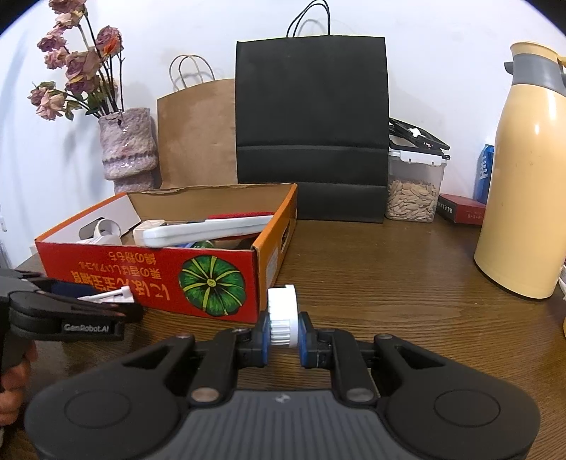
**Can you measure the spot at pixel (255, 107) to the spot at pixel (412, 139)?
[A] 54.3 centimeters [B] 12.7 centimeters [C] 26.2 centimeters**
C

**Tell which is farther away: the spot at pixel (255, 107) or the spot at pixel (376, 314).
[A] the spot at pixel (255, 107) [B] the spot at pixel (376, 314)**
A

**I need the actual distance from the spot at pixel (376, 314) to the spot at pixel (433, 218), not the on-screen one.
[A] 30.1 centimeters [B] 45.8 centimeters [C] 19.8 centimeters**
A

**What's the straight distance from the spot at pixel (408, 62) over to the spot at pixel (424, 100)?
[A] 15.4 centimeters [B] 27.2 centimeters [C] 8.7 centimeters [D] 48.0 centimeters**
C

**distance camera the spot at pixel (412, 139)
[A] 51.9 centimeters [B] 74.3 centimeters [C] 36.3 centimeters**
C

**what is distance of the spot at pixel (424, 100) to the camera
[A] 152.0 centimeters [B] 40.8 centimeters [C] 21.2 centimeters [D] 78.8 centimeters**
B

